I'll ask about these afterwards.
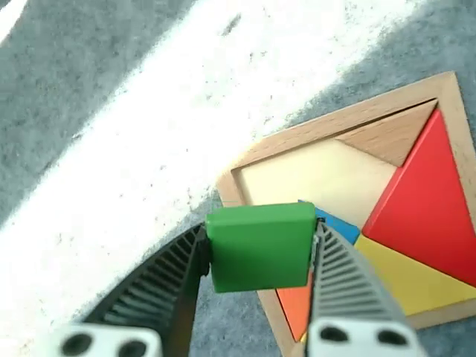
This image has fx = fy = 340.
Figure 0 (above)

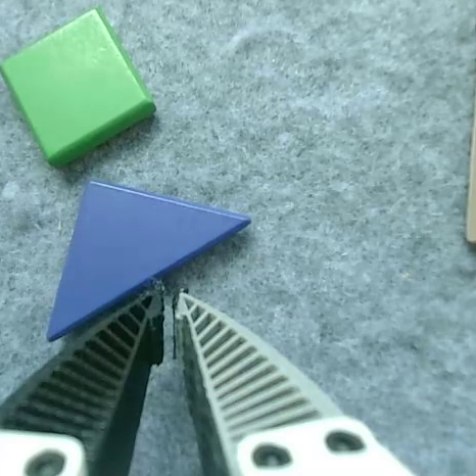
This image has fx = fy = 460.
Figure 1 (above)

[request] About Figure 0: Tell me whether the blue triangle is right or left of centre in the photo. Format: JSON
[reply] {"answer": "right"}
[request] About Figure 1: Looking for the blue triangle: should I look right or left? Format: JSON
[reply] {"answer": "left"}
